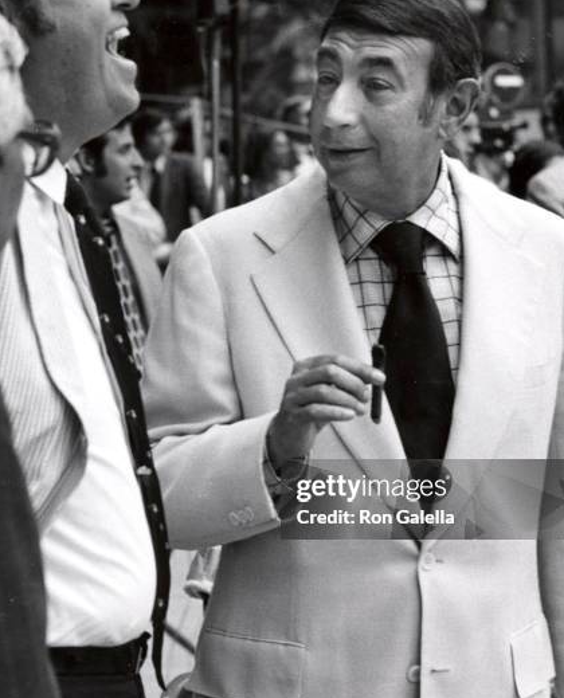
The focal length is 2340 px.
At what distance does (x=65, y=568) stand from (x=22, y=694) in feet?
1.93

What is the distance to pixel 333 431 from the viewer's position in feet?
11.5

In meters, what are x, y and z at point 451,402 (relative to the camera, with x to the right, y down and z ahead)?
(0.26, 0.08, 3.55)

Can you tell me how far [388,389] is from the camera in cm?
354

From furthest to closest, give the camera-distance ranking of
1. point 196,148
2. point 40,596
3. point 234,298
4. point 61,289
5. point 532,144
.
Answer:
point 196,148 → point 532,144 → point 234,298 → point 61,289 → point 40,596

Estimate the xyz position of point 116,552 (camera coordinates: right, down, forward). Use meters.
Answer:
(-0.18, 0.22, 2.55)

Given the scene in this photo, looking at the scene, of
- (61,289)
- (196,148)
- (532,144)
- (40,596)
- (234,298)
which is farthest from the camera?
(196,148)

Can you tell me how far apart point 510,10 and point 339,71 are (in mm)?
21786

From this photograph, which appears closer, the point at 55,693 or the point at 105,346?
the point at 55,693

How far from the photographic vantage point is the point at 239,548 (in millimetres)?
3543

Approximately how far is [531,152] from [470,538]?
711 cm

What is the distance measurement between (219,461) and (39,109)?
2.15 feet

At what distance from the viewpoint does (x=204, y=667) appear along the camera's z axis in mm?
3568

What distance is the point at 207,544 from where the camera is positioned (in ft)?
11.4

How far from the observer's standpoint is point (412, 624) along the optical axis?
351 centimetres

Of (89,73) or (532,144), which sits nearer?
(89,73)

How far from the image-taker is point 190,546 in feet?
11.5

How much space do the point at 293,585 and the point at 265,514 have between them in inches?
6.5

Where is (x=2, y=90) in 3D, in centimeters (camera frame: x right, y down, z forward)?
(-25, -23, 211)

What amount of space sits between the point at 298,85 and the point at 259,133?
16.0m

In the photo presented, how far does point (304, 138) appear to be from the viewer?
53.5ft

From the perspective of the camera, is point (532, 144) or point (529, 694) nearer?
point (529, 694)

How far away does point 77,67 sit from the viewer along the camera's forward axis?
117 inches
